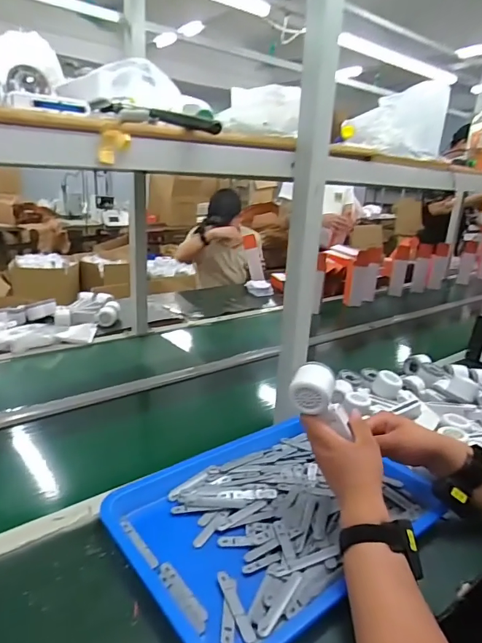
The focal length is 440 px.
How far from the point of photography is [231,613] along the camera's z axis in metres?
0.509

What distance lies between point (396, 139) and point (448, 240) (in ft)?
5.894

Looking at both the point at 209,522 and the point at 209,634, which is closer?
the point at 209,634

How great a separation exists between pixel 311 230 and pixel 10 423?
777 millimetres

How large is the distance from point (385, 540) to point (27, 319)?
1.329 m

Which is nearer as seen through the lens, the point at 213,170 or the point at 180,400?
the point at 213,170

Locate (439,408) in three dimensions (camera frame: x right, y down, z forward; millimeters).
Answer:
(441, 195, 977)

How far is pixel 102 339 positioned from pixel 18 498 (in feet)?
2.291

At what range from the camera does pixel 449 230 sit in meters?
2.644

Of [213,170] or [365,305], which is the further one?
[365,305]

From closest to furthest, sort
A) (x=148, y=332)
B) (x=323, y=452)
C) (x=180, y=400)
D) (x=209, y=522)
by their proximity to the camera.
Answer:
(x=323, y=452), (x=209, y=522), (x=148, y=332), (x=180, y=400)

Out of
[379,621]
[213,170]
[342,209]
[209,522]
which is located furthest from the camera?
[342,209]

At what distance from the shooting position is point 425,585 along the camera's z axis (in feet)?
2.140

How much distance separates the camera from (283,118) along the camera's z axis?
932 millimetres

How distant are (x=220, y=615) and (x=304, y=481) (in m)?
0.262

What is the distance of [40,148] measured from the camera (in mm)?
527

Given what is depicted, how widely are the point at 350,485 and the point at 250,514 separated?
19.2cm

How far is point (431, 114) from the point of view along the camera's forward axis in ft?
3.834

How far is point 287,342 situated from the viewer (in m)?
0.851

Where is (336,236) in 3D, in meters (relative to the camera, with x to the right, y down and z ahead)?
(0.548, -0.478, 2.574)

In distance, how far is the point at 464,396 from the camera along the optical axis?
0.995 meters

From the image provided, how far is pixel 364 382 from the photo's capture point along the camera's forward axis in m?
1.076

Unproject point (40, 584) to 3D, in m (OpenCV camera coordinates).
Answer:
(-0.258, 0.338, 0.540)
